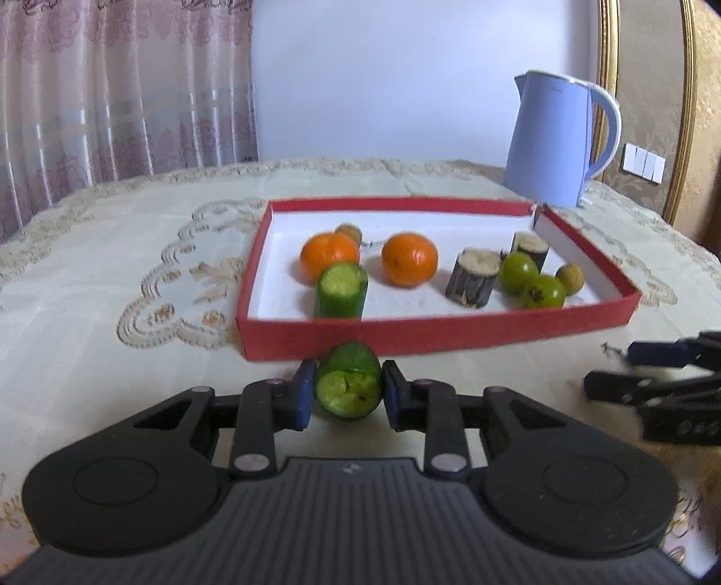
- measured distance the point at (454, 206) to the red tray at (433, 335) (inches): 8.3
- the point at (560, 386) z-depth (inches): 7.0
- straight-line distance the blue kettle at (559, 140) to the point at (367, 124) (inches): 32.2
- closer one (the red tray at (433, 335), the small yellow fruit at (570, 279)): red tray
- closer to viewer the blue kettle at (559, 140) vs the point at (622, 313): point at (622, 313)
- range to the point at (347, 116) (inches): 44.2
